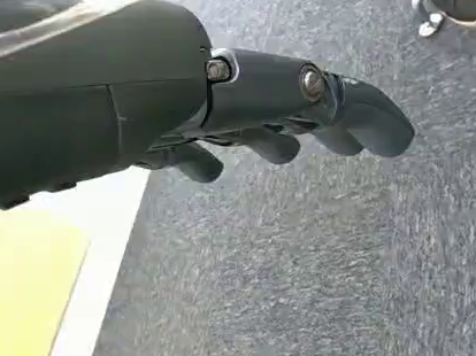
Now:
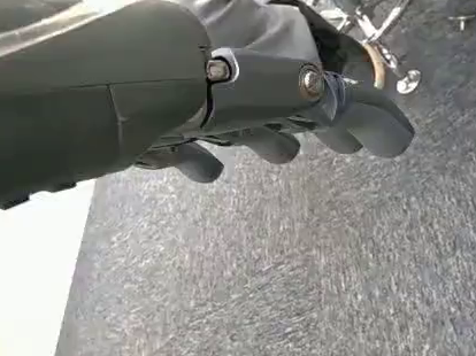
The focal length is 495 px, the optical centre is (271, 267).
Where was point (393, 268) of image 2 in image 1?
[475, 216]
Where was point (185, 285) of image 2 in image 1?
[255, 202]
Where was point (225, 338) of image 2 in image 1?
[288, 261]
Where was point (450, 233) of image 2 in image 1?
out of view
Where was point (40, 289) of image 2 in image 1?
[118, 187]
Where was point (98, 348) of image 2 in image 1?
[165, 252]
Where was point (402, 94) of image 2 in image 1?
out of view
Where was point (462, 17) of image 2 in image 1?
out of view
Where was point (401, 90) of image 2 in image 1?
out of view
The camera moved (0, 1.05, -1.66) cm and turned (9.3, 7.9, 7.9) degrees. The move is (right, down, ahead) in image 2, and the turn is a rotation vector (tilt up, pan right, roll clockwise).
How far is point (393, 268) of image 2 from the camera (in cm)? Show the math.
Match in image 1: (475, 216)
Lens distortion: small
With the camera's turn undone = (475, 216) rotated by (-9.3, -7.9, -7.9) degrees = (395, 275)
Parallax in y = 275 - 268 = 7 px, too small to triangulate
Estimated depth ≈ 75.5 cm
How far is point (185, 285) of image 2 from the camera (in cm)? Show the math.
Match in image 1: (255, 202)
Lens distortion: small
With the camera's turn undone = (255, 202) rotated by (-9.3, -7.9, -7.9) degrees = (183, 290)
Parallax in y = 290 - 285 = 5 px, too small to triangulate
Estimated depth ≈ 116.7 cm
